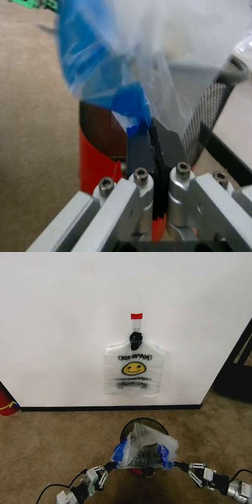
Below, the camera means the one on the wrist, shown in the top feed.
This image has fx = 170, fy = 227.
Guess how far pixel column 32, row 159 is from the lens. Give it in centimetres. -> 41 cm
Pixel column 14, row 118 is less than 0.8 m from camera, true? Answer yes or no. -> Yes
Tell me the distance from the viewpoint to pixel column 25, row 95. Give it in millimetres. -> 571 mm
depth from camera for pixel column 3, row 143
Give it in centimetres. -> 42 cm
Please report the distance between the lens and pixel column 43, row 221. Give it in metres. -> 0.31 m
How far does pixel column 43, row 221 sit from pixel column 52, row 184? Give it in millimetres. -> 69 mm
